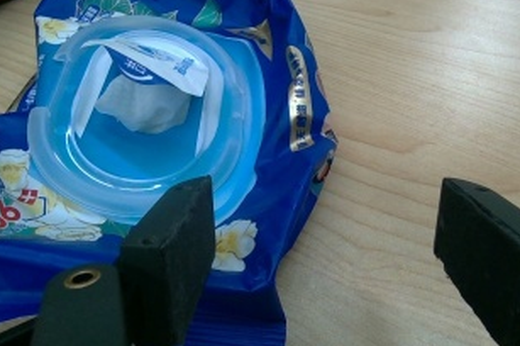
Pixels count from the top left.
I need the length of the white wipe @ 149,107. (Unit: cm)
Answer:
Around 3.3 centimeters long.
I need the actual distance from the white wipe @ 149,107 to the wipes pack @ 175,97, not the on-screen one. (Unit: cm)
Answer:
Around 1.1 centimeters, point to point.
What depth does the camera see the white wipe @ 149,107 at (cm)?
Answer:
About 14.5 centimeters.
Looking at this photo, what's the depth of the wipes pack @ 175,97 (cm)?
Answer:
It's roughly 14.7 centimeters from the lens.
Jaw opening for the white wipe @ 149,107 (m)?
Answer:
Somewhere near 0.019 meters.
